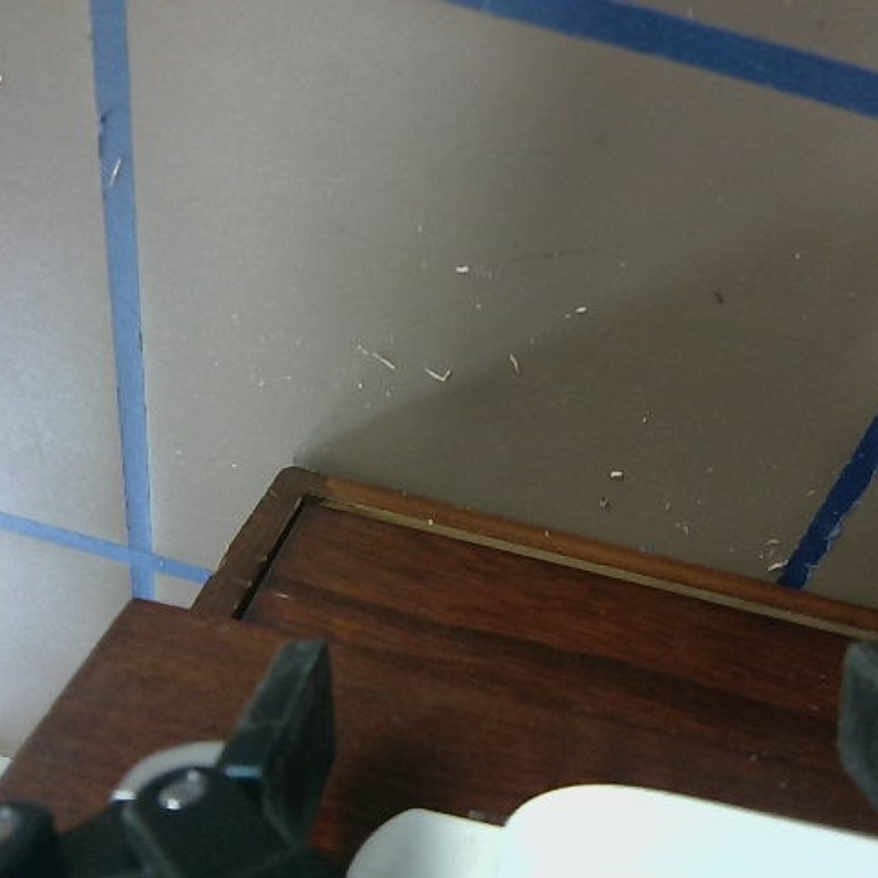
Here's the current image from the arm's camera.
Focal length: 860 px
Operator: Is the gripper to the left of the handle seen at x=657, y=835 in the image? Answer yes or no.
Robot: Yes
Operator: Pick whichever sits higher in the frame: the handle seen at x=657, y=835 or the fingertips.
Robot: The fingertips
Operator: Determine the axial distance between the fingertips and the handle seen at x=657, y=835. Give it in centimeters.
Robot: Approx. 1.6 cm
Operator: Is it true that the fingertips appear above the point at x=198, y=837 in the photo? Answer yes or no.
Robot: Yes
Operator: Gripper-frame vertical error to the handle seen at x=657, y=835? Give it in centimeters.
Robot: 5.2 cm down
